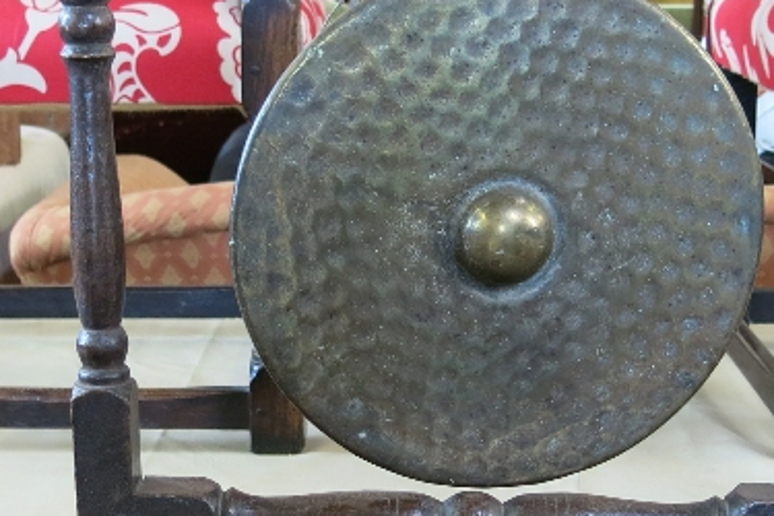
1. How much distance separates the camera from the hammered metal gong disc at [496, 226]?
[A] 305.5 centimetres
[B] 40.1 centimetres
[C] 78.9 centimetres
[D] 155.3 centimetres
[D] 155.3 centimetres
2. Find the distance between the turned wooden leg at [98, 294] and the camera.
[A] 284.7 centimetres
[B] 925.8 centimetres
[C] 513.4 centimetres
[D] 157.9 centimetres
[D] 157.9 centimetres
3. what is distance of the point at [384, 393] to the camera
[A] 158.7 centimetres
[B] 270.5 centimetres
[A] 158.7 centimetres
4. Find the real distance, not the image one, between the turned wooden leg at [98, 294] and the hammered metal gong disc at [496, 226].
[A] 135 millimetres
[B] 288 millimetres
[B] 288 millimetres
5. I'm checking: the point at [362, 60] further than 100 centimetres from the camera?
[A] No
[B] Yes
[B] Yes
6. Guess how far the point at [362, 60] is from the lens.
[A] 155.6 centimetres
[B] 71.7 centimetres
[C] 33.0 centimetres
[A] 155.6 centimetres
